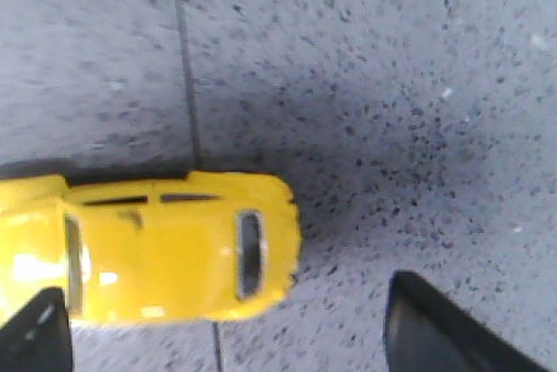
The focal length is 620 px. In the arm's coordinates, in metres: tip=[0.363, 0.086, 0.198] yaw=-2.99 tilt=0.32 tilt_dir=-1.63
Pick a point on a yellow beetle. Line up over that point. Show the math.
Yellow beetle: at (200, 246)
Going straight down, the gripper lands at: (225, 267)
Gap right in the picture ≈ -0.007 m
Gap up in the picture ≈ 0.006 m
Picture right, in the arm's axes = (cos(yaw), sin(yaw)) = (cos(-2.99), sin(-2.99)) = (-0.989, -0.151)
Picture up, in the arm's axes = (-sin(yaw), cos(yaw)) = (0.151, -0.989)
Move = gap right · picture right + gap up · picture up = -0.007 · (-0.989, -0.151) + 0.006 · (0.151, -0.989) = (0.008, -0.005) m
Goal = tip + move = (0.363, 0.086) + (0.008, -0.005) = (0.371, 0.081) m
Length of the move = √(0.008² + (-0.005)²) = 0.009 m
Lined up before moving (within 0.02 m)? 0.009 < 0.02, so yes
